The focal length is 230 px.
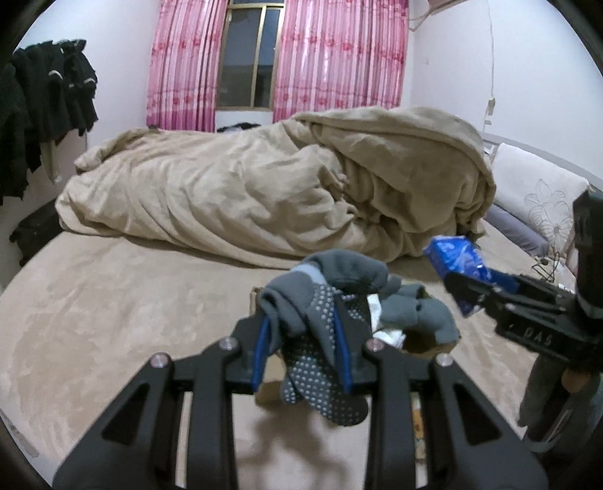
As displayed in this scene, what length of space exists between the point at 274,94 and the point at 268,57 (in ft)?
1.83

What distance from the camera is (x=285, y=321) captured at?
0.11m

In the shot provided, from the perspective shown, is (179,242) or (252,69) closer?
(179,242)

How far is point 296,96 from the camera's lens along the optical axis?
2227mm

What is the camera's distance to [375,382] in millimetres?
62

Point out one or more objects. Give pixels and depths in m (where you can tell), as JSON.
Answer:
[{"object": "bed", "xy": [94, 320]}, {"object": "pillow", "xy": [534, 189]}, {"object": "rumpled beige duvet", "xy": [264, 189], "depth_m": 0.396}, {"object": "pack", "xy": [459, 260], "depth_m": 0.161}, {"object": "grey dotted glove", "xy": [320, 313], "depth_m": 0.110}, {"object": "open cardboard box", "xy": [429, 345]}]

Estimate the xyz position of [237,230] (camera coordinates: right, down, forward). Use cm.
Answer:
(-11.2, -2.6, 41.0)

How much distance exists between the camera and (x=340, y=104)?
2.31m

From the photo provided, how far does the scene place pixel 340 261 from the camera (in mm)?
138

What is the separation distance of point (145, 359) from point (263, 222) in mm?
293

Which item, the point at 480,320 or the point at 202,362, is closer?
the point at 202,362

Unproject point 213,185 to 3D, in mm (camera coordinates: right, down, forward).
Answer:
(-164, -112, 409)

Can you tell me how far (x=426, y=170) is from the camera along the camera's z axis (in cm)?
33.7

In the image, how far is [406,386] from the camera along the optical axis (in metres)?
0.05

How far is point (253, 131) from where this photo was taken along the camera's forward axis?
0.63 meters

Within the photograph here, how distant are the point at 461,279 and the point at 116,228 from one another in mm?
635

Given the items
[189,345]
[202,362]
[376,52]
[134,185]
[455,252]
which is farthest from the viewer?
[376,52]

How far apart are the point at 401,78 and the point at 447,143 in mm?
2832
